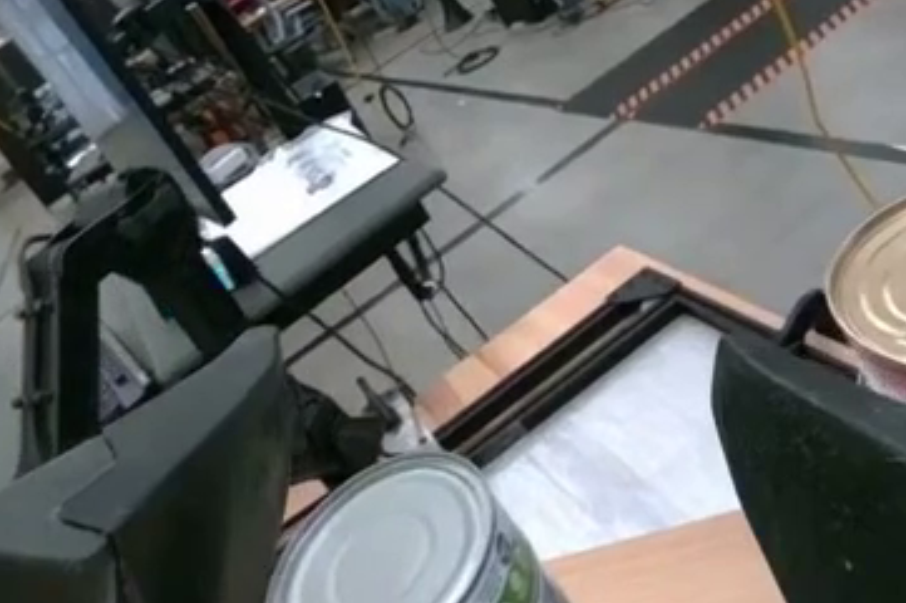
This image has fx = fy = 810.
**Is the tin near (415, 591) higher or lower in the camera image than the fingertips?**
lower

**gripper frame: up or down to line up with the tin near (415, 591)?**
down

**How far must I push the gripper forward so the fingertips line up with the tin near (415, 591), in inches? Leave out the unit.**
3.7

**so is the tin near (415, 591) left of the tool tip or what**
yep

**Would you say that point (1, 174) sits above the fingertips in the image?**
yep

